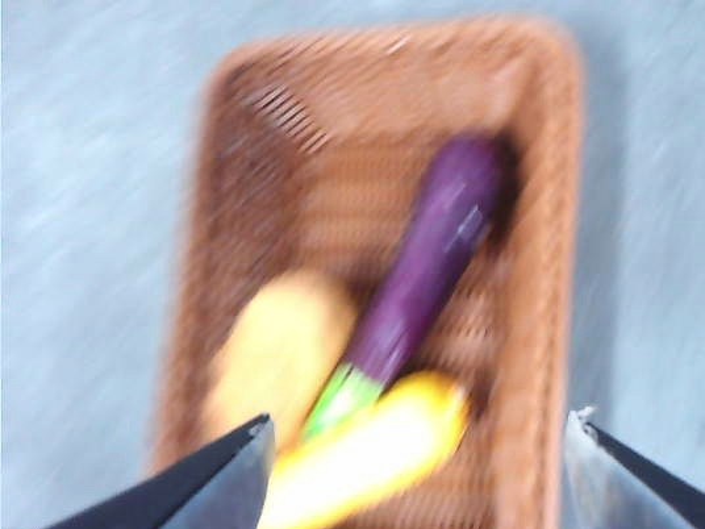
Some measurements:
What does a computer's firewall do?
A firewall monitors network traffic and blocks connections that its rules don't allow.
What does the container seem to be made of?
Woven wicker or wicker-look plastic
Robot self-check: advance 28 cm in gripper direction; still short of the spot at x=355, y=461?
no
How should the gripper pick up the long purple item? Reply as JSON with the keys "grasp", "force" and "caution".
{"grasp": "close the jaws across its narrow width, near the middle", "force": "gentle", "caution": "avoid bumping the yellow items beside its green end"}
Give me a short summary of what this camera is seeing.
A brown woven basket sits on a blue-grey surface, holding a long purple item with a green end, a pale yellow rounded item and a bright yellow elongated one. The tips of two gripper jaws show at the bottom of the view. The picture is blurred, as if the camera was moving.
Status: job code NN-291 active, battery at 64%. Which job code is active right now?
The active job code is NN-291.
